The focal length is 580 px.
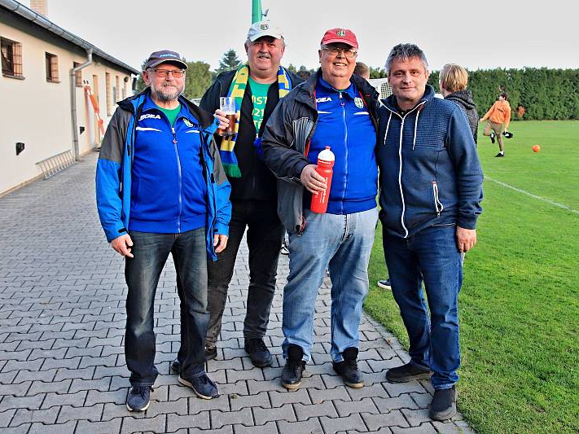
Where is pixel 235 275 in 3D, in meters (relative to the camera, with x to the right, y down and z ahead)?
(-0.61, 0.67, 6.58)

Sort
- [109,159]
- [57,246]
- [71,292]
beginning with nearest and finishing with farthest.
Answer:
[109,159], [71,292], [57,246]

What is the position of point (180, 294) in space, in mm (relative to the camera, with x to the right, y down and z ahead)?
(-704, 499, 3729)

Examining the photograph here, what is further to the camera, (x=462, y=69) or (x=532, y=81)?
(x=532, y=81)

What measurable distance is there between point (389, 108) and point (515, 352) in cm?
211

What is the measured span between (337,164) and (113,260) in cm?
442

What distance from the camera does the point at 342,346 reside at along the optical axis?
3928 mm

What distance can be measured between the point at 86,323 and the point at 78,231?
4.07 meters

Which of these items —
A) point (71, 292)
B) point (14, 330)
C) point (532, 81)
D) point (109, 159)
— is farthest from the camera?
point (532, 81)

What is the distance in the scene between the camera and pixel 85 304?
5421 millimetres

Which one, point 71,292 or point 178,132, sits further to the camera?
point 71,292

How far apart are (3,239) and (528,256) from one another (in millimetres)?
6911

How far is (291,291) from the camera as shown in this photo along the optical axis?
3828mm

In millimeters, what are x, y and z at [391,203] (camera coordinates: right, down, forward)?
(633, -81, 3612)

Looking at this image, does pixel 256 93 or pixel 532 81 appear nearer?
pixel 256 93

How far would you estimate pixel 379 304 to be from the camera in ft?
17.8

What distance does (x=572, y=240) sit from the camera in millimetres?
7869

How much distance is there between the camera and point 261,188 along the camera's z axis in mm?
3920

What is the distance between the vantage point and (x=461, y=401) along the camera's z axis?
362 cm

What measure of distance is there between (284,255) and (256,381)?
3.76 meters

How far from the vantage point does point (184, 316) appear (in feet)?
12.4

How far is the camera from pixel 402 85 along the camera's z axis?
3429 mm

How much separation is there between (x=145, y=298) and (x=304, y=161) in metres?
1.26
